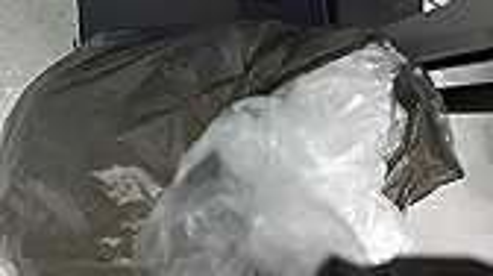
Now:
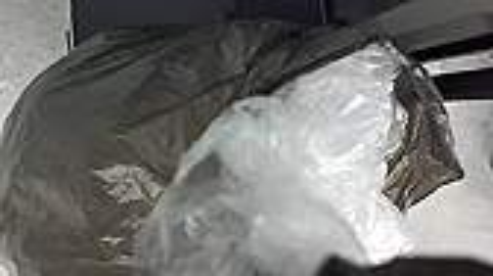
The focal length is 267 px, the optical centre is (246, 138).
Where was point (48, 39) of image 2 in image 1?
[54, 46]
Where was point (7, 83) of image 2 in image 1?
[13, 89]
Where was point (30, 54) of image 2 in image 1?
[36, 61]
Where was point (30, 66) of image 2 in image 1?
[36, 71]
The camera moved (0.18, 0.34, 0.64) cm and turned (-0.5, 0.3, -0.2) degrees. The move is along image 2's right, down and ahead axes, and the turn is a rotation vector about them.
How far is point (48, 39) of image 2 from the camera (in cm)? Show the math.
Match in image 1: (54, 46)
Lens distortion: small
Without the rotation = (54, 46) rotated by (0.5, -0.3, 0.2) degrees = (52, 42)
Parallax in x = 52 - 48 = 4 px, too small to triangulate
Depth ≈ 57.5 cm
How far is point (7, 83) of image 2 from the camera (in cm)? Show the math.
Match in image 1: (13, 89)
Lens distortion: small
Without the rotation = (13, 89) rotated by (0.5, -0.3, 0.2) degrees = (10, 86)
Parallax in x = 10 - 7 = 3 px, too small to triangulate
Depth ≈ 55.9 cm
